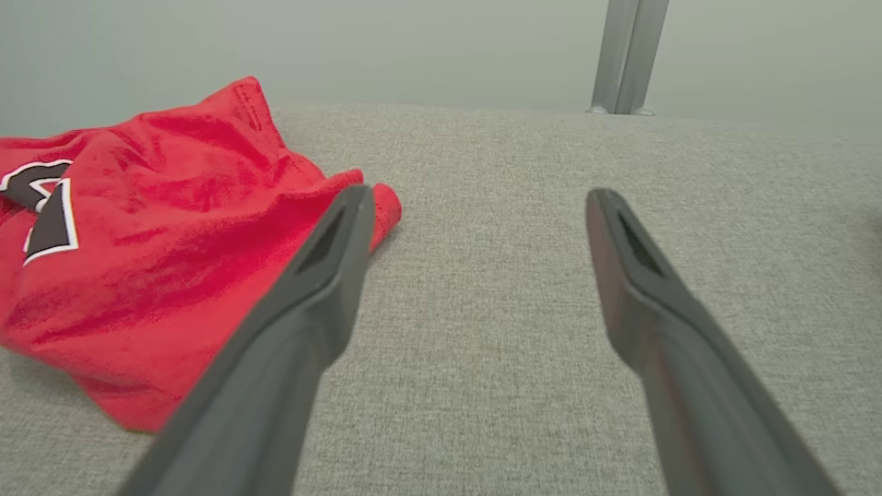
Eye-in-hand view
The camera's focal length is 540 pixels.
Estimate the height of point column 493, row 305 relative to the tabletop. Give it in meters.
It's 0.000 m up.
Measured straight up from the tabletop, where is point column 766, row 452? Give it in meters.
It's 0.137 m up.
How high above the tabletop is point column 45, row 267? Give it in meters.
It's 0.047 m up.
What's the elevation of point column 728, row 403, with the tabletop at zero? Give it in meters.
It's 0.136 m up.
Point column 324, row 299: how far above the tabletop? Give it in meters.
Its height is 0.134 m.
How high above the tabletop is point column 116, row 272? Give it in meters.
Its height is 0.040 m.
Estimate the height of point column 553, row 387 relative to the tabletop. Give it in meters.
Its height is 0.000 m.
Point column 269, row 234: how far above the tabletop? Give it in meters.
It's 0.019 m up.
